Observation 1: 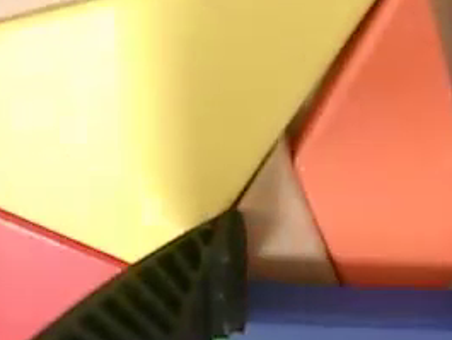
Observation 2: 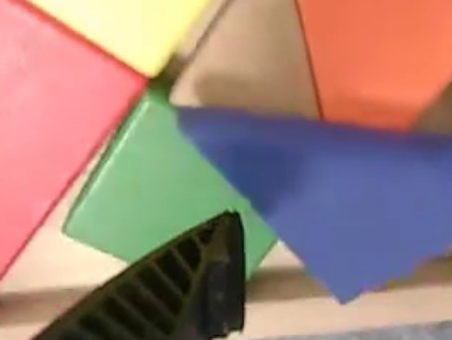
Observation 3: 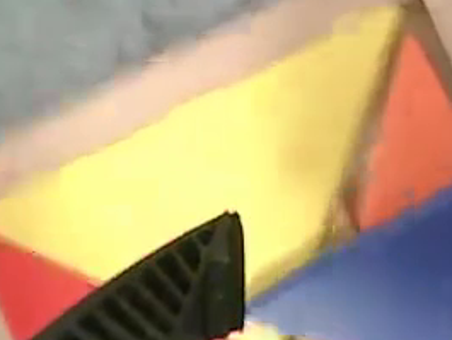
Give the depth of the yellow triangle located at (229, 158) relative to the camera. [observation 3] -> ~144 mm.
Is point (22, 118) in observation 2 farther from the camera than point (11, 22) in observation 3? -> No.
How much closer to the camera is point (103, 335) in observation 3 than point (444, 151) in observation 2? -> 23 mm.
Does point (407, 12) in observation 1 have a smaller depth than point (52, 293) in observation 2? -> Yes.
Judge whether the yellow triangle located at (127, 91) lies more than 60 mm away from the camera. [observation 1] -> Yes.
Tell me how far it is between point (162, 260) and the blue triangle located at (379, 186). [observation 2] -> ~38 mm.
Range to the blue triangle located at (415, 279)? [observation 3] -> ~130 mm.
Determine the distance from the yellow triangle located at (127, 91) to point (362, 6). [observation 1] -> ~35 mm.
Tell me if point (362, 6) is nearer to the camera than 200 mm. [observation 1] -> Yes.
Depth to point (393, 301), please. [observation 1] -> ~122 mm.
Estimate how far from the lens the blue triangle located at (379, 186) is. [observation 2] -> ~126 mm.
